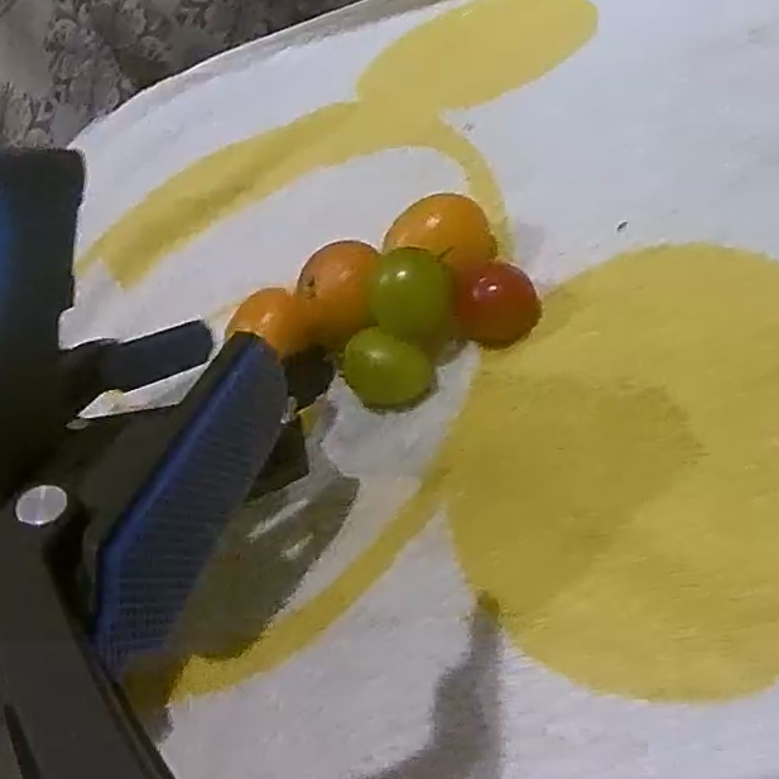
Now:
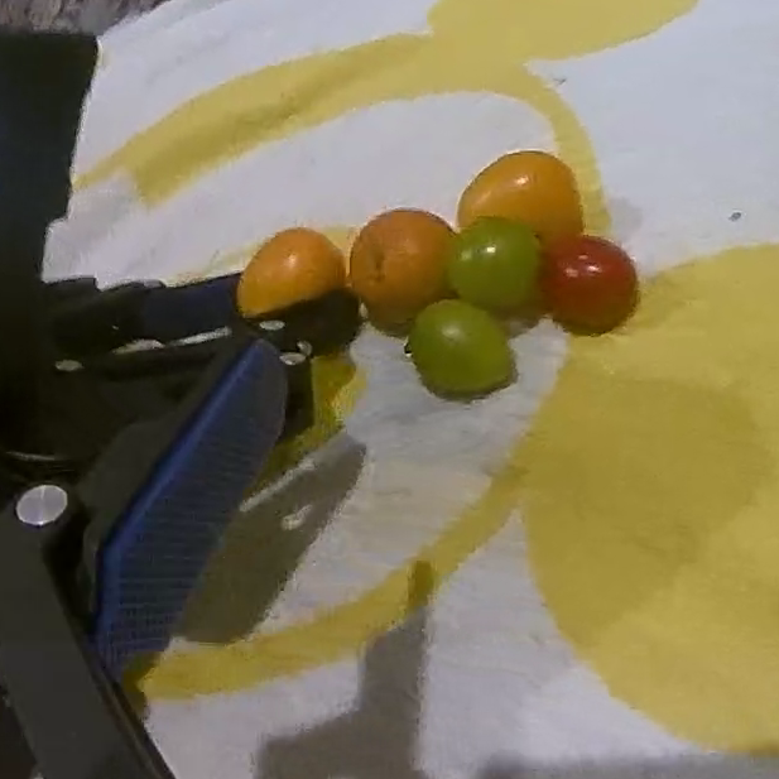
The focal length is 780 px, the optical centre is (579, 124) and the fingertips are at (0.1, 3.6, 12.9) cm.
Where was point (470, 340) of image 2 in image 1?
[393, 360]
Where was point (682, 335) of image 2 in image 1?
[579, 339]
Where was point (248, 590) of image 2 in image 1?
[238, 600]
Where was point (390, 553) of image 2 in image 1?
[342, 553]
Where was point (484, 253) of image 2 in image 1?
[396, 276]
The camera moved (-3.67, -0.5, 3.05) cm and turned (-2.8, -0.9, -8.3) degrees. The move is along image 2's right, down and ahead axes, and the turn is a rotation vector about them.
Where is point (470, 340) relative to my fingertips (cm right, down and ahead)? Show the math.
In image 1: (393, 360)
Lens distortion: too large to triangulate
Depth by eye ≈ 22.0 cm
Right of the camera ≈ -3.2 cm
Down from the camera ≈ 6.3 cm
From the fingertips = (right, down, depth) - fingertips = (-3.2, 6.3, 22.0) - (0.1, 3.6, 12.9) = (-3.3, 2.7, 9.1) cm
Would the fingertips close on that exact spot? no
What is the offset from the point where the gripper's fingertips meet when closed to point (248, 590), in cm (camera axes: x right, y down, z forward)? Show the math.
In image 1: (238, 600)
Lens distortion: too large to triangulate
Depth by eye ≈ 17.8 cm
Right of the camera ≈ -9.4 cm
Down from the camera ≈ 13.3 cm
From the fingertips = (right, down, depth) - fingertips = (-9.4, 13.3, 17.8) - (0.1, 3.6, 12.9) = (-9.5, 9.7, 4.9) cm
Would the fingertips close on that exact spot? no
